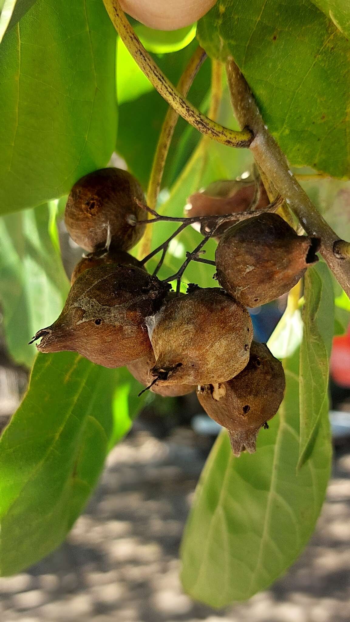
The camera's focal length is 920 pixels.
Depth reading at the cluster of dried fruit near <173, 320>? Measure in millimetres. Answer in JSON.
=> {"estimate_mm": 168}
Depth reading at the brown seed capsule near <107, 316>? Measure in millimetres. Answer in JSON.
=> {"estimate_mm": 174}
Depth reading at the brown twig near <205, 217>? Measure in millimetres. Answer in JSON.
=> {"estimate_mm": 174}
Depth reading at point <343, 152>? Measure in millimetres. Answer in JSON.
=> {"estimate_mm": 189}
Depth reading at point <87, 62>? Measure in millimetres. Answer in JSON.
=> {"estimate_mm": 198}
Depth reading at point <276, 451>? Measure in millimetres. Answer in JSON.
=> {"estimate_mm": 252}
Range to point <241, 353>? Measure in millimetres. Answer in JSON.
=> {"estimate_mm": 168}
